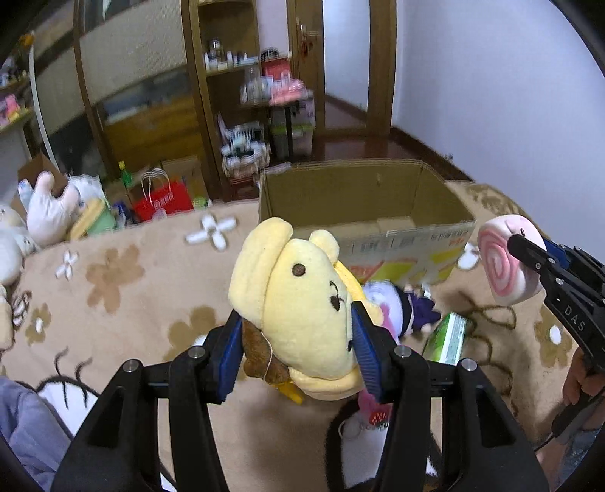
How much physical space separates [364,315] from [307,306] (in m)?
0.026

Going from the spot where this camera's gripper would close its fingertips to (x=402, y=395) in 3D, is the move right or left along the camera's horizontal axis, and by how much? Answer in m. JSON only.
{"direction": "right", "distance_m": 0.030}

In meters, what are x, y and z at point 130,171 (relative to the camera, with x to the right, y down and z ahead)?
(-1.071, -0.481, 1.141)

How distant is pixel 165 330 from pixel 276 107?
1.142 m

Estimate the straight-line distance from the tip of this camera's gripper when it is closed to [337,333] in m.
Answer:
0.035

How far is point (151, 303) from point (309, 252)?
300mm

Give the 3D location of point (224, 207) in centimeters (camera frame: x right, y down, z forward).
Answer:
(-14.4, -7.6, 42.9)

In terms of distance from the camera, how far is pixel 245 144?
3.795ft

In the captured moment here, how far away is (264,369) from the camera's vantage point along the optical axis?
10.2cm

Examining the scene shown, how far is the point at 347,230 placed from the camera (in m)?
0.368

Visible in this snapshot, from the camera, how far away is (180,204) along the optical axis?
2.868ft

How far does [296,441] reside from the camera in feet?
0.560

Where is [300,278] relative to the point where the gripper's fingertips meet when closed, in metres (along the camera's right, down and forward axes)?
(0.001, -0.021, -0.029)

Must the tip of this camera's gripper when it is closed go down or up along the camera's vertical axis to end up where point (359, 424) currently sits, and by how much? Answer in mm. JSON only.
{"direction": "down", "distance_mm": 143}

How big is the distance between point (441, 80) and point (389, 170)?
1.603 metres

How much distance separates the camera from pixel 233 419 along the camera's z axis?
0.611 feet

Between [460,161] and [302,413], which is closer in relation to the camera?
[302,413]

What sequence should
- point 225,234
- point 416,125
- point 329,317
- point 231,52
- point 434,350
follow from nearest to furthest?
point 329,317 → point 434,350 → point 225,234 → point 231,52 → point 416,125

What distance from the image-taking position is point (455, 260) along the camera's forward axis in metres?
0.249

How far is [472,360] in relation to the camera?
0.060 metres

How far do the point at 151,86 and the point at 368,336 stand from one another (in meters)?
1.486

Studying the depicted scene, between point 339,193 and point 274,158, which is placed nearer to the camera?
point 339,193

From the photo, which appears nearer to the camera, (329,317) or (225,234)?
(329,317)

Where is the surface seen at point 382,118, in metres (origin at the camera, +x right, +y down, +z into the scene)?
(0.766, -1.187, 1.814)

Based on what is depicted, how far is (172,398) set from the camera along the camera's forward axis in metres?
0.050

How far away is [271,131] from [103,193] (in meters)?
1.083

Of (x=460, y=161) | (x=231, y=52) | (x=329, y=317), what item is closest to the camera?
(x=329, y=317)
